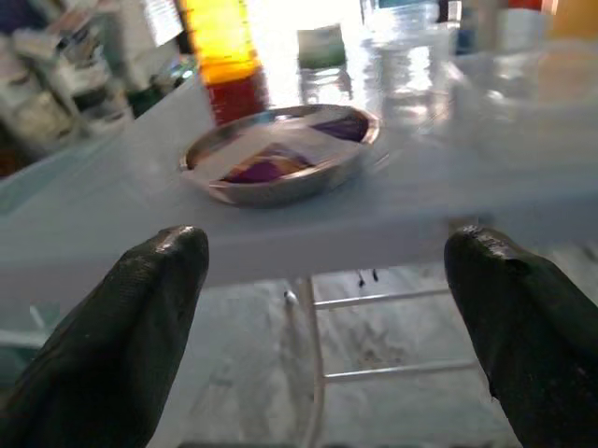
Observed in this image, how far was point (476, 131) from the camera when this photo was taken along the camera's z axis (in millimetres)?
345

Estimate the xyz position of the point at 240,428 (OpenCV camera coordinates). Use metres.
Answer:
(-0.145, 0.502, 0.933)

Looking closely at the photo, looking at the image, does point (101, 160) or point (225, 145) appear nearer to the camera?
point (225, 145)

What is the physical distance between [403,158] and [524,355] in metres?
0.277

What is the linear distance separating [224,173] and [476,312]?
0.238 meters

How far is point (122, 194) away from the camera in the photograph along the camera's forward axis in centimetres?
36.9

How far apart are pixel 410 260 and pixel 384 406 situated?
0.768 m

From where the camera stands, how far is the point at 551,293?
0.211 ft

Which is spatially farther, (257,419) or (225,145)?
(257,419)

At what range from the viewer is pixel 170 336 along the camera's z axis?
74 millimetres

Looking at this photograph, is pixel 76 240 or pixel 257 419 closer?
pixel 76 240

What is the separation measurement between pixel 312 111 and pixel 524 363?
1.155 ft

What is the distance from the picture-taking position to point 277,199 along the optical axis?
0.282 meters

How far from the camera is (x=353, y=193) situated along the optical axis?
29.0 centimetres

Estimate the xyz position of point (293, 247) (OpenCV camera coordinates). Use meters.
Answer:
(-0.004, 0.016, 0.264)

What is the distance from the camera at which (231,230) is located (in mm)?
276

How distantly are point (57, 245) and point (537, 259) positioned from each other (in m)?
0.335

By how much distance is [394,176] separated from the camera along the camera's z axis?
0.302 meters

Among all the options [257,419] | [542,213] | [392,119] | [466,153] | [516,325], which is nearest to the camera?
[516,325]

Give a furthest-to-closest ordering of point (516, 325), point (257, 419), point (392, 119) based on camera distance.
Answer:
point (257, 419), point (392, 119), point (516, 325)

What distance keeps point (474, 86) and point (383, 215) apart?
26.4 centimetres

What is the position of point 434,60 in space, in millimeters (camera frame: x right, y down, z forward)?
(160, -194, 449)

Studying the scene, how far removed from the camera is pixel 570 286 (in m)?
0.067
